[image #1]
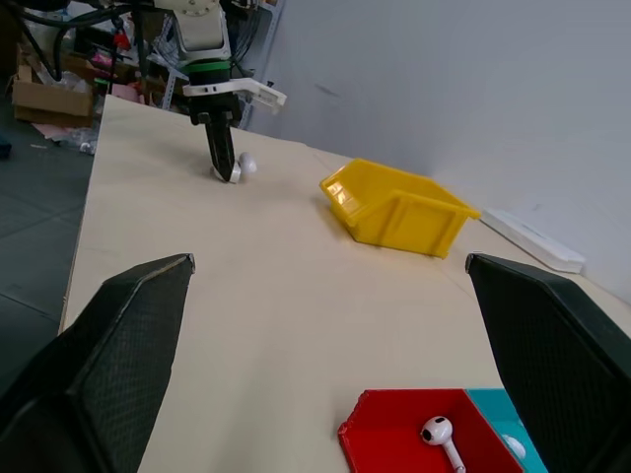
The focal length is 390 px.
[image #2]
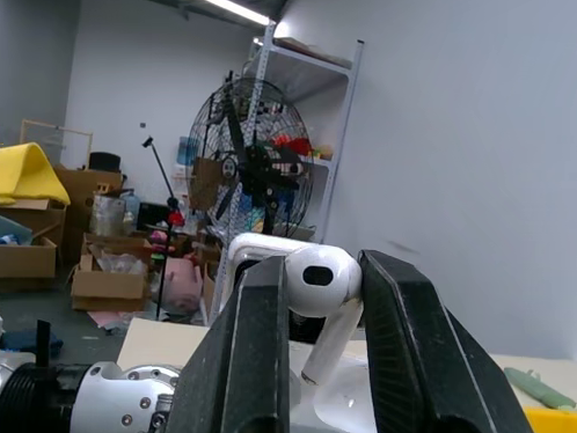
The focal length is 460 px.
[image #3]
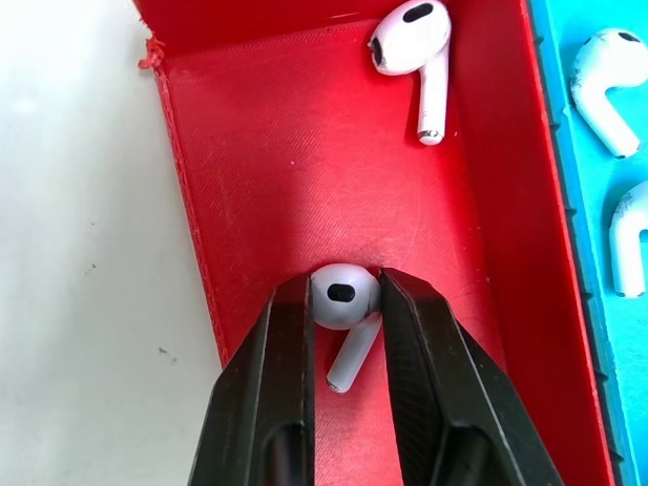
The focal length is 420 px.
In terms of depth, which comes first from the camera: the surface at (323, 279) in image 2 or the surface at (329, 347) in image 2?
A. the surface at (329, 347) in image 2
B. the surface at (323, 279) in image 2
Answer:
B
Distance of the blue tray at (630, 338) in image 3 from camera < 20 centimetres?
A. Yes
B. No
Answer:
A
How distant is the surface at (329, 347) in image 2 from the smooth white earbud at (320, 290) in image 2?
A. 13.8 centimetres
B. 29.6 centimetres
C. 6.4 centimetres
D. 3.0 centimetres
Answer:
D
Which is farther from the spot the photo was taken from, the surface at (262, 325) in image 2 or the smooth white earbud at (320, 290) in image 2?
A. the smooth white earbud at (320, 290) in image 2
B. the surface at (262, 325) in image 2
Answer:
A
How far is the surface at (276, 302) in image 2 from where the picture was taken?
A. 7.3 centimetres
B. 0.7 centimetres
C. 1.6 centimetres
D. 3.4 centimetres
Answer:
A
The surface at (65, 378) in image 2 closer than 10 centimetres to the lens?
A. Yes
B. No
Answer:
B
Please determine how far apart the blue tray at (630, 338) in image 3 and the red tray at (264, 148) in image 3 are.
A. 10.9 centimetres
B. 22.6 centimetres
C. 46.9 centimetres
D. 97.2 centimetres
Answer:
A
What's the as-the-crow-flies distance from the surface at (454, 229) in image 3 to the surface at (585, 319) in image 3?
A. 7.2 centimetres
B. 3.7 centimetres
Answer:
B
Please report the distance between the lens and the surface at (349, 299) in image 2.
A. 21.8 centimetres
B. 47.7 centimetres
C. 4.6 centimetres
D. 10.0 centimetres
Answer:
D
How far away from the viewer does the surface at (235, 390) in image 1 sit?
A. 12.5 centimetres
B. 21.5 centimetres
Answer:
B
